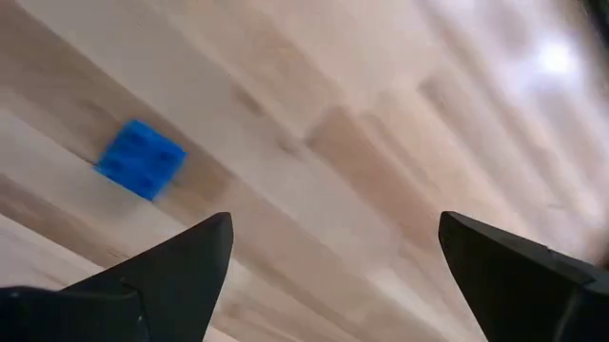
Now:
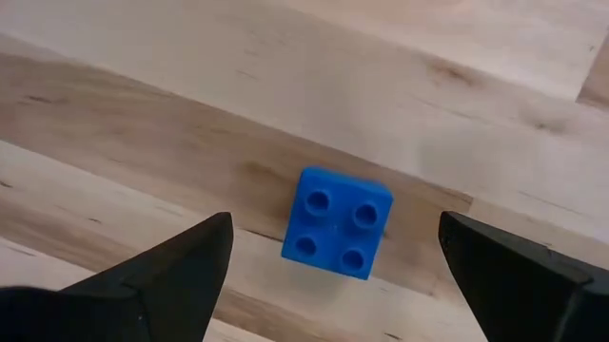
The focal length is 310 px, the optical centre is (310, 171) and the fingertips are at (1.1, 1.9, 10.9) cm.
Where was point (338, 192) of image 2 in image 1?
[153, 141]
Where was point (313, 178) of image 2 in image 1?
[137, 128]
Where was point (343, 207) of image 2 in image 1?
[153, 150]
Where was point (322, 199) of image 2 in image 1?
[140, 140]
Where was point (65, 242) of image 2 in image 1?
out of view
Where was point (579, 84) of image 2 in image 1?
[307, 133]
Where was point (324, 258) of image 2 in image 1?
[127, 180]
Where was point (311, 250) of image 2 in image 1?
[118, 172]
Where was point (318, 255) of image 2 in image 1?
[122, 176]
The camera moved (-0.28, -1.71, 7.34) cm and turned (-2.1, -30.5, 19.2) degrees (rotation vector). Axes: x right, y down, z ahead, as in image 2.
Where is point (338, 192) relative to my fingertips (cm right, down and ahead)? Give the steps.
Same point in image 1: (153, 141)
Lens distortion: small
Without the rotation = (153, 141) rotated by (2.1, 30.5, -19.2) degrees = (324, 155)
Shift in y = 155 - 192 = -37 px
Pixels from centre = 155 - 171 = -16 px
Depth = (focal length * move down - pixels from centre * move ahead) / shift = (310 * (-1.71) - (-16) * 7.34) / (-37) = (-530.1 - (-117.44)) / (-37) = -412.66 / (-37) = 11.2 cm
Right of the camera = (x - centre x) * depth / focal length = (338 - 310) * 11.2 / 310 = 1.0 cm
Down from the camera = (y - centre y) * depth / focal length = (192 - 171) * 11.2 / 310 = 0.8 cm
From the fingertips = (right, down, depth) - fingertips = (1.0, 0.8, 11.2) - (1.1, 1.9, 10.9) = (-0.1, -1.1, 0.3) cm
Between the fingers? maybe
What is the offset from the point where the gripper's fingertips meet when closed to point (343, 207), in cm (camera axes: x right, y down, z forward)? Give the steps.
Same point in image 1: (153, 150)
Lens distortion: small
Without the rotation = (153, 150) rotated by (2.1, 30.5, -19.2) degrees = (327, 163)
Shift in y = 163 - 207 = -44 px
Pixels from centre = 163 - 171 = -8 px
Depth = (focal length * move down - pixels from centre * move ahead) / shift = (310 * (-1.71) - (-8) * 7.34) / (-44) = (-530.1 - (-58.72)) / (-44) = -471.38 / (-44) = 10.7 cm
Right of the camera = (x - centre x) * depth / focal length = (343 - 310) * 10.7 / 310 = 1.1 cm
Down from the camera = (y - centre y) * depth / focal length = (207 - 171) * 10.7 / 310 = 1.2 cm
From the fingertips = (right, down, depth) - fingertips = (1.1, 1.2, 10.7) - (1.1, 1.9, 10.9) = (0.0, -0.7, -0.2) cm
Between the fingers? yes
